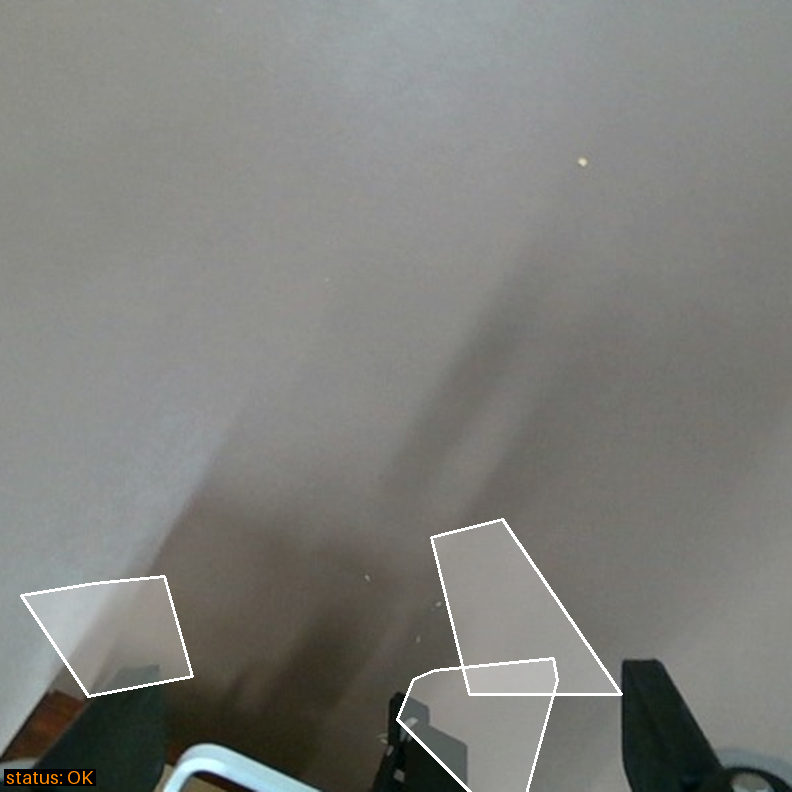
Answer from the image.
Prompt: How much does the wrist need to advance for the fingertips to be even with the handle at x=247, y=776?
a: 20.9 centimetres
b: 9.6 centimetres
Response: a

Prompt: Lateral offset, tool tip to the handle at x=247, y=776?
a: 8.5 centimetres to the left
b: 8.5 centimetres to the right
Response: a

